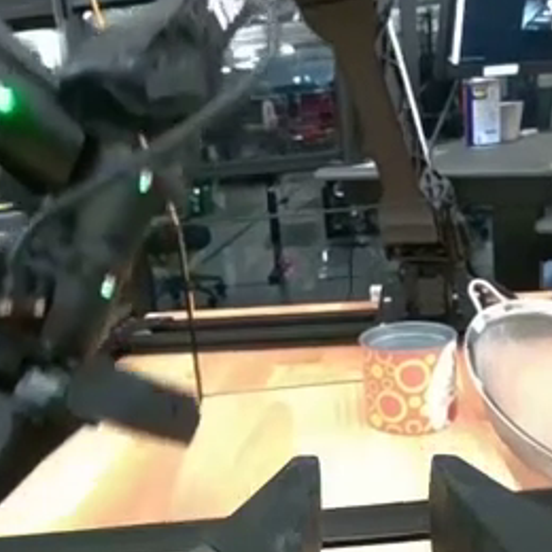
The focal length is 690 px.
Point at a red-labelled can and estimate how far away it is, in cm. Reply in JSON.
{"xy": [408, 347], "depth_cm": 45.1}
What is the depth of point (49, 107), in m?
0.318
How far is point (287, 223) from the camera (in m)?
3.516
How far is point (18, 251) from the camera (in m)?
0.310
